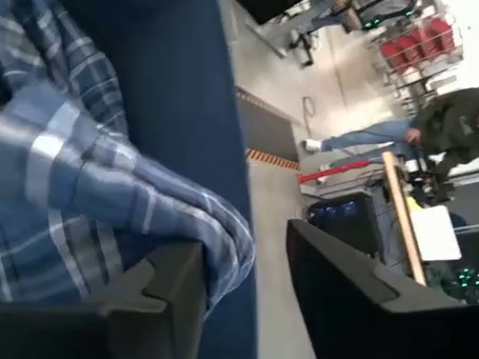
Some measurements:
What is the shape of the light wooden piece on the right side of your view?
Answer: Long, straight and narrow
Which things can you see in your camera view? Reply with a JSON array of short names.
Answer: ["plaid fabric", "dark blue surface", "black gripper fingers", "floor", "striped-edge mat", "person in jeans", "wooden strip", "red items in a wire rack"]
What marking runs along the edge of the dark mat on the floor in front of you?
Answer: Orange and black stripes
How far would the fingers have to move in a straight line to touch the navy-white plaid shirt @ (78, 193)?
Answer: I'd put it at 52 mm.
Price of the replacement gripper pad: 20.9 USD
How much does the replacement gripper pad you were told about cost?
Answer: 20.9 USD
